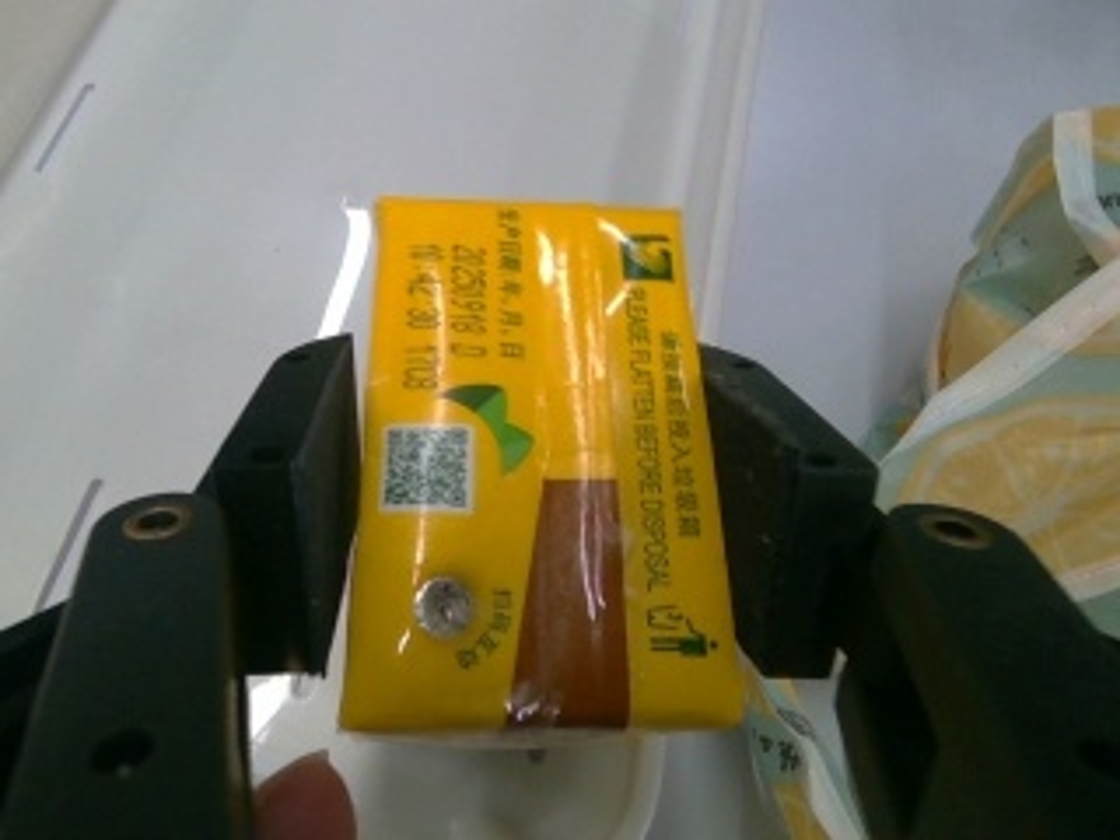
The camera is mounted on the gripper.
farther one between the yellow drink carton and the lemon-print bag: The lemon-print bag.
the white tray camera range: 8 in.
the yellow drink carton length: 3 in.
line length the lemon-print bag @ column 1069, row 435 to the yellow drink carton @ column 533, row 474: 4 in.
